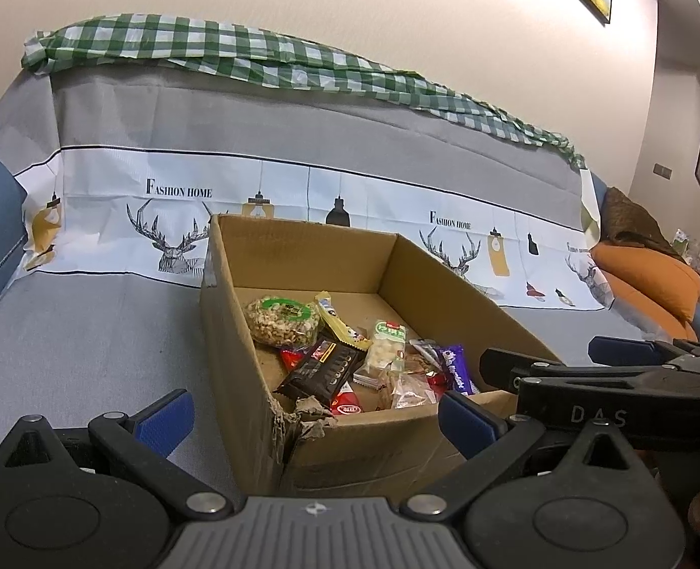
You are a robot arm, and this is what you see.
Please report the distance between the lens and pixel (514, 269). I'd estimate 964 mm.
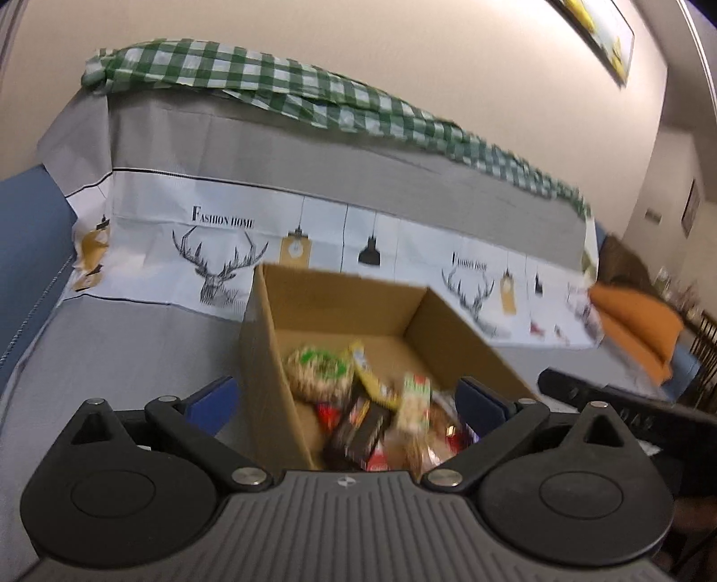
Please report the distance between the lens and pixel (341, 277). I'd estimate 470 mm.
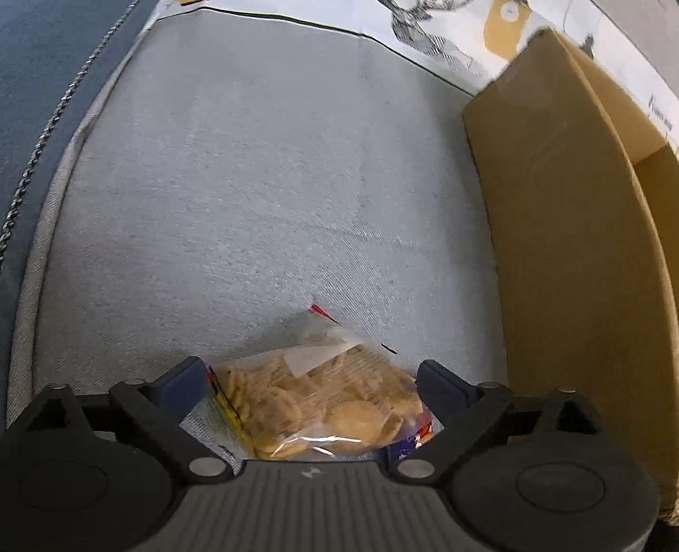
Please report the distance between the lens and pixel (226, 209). I'd estimate 196 mm.
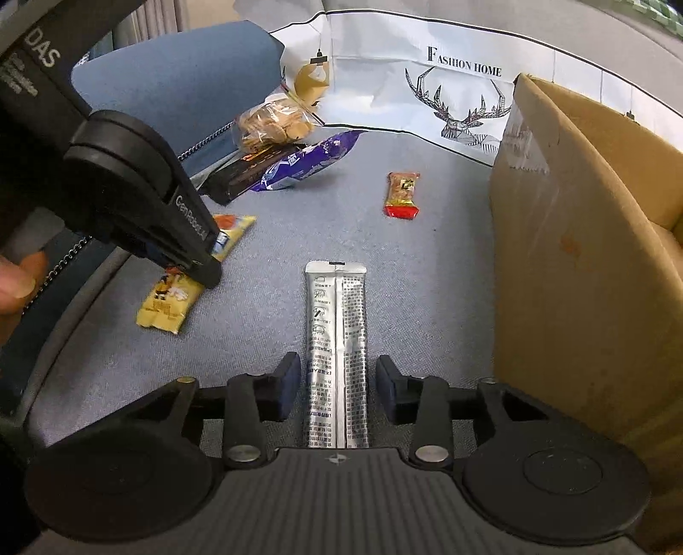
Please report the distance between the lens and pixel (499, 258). I'd estimate 220 mm.
